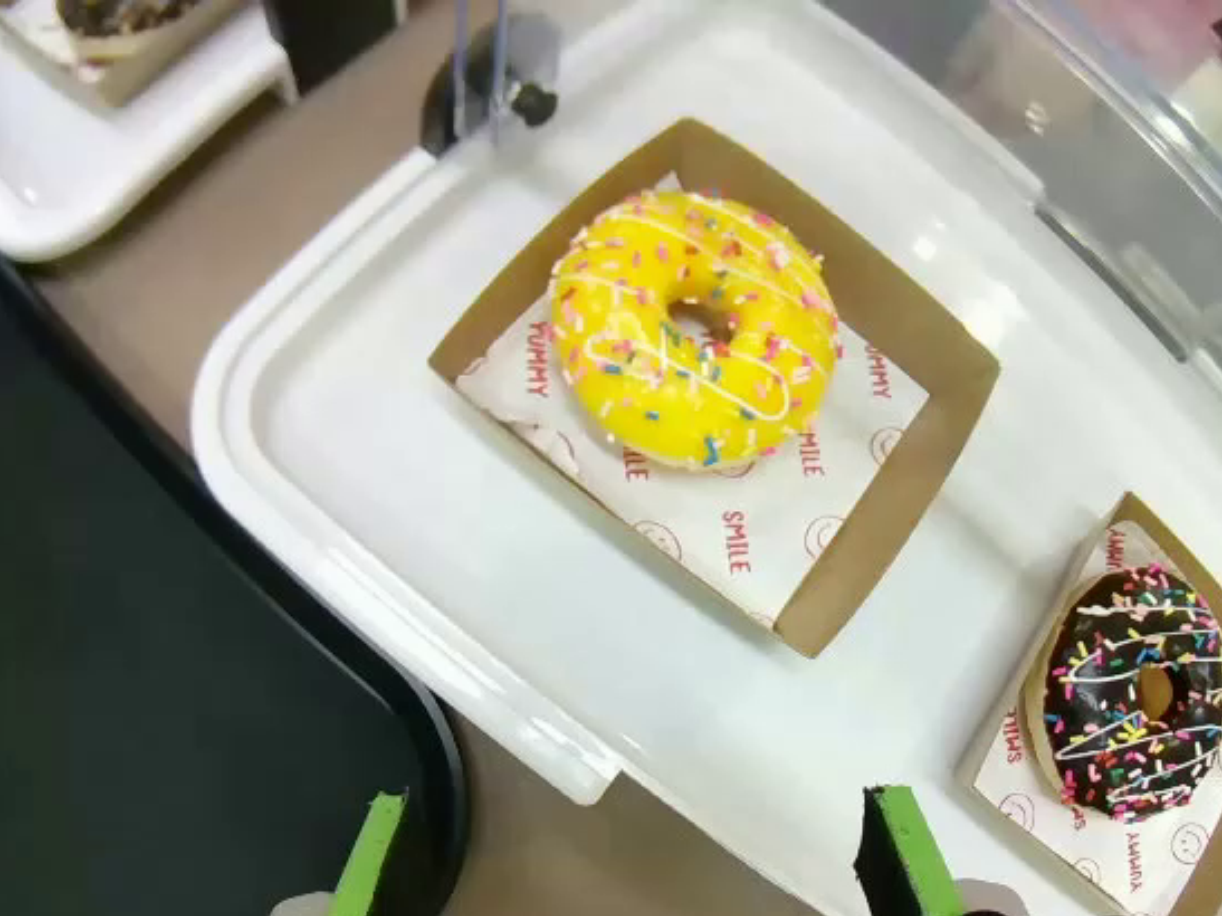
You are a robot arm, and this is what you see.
**Question:** The tray at (x=325, y=418) is where the donut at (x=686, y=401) has to end up. Which way does it move, left or right?
**Answer:** left

**Question:** Does the donut have a width below 200 millimetres?
**Answer:** yes

